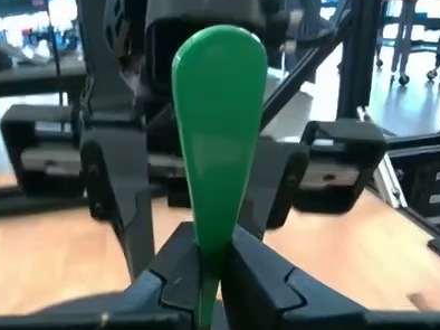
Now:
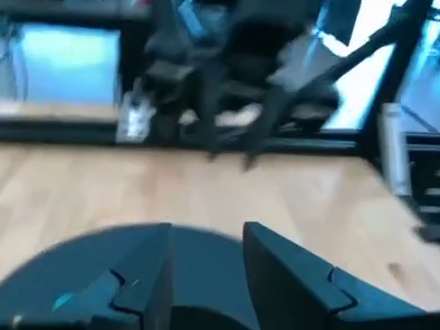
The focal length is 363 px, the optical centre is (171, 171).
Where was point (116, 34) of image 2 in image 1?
[66, 96]
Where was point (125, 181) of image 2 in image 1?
[68, 246]
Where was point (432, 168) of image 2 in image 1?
[423, 173]
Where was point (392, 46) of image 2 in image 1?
[345, 45]
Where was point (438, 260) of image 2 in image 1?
out of view
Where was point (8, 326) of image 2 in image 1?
on the gripper
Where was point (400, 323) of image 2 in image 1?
on the gripper
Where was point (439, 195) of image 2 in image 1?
out of view
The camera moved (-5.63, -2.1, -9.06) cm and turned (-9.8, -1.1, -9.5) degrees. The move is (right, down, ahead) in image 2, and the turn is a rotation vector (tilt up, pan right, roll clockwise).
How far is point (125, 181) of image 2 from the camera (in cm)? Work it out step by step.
In image 1: (68, 246)
Lens distortion: small
Without the rotation = (68, 246) rotated by (9.8, 1.1, 9.5) degrees = (71, 166)
Parallax in x = 71 - 125 = -54 px
Pixels from centre = 71 - 171 = -100 px
Depth = (focal length * move right - pixels from centre * move ahead) / parallax = (363 * (-5.63) - (-100) * (-9.06)) / (-54) = (-2043.69 - 906) / (-54) = -2949.69 / (-54) = 54.6 cm
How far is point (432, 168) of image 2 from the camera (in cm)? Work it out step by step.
In image 1: (423, 173)
Lens distortion: small
Without the rotation = (423, 173) rotated by (9.8, 1.1, 9.5) degrees = (436, 154)
Parallax in y = 154 - 168 = -14 px
Pixels from centre = 154 - 171 = -17 px
Depth = (focal length * move down - pixels from centre * move ahead) / parallax = (363 * (-2.1) - (-17) * (-9.06)) / (-14) = (-762.3 - 154.02) / (-14) = -916.32 / (-14) = 65.5 cm
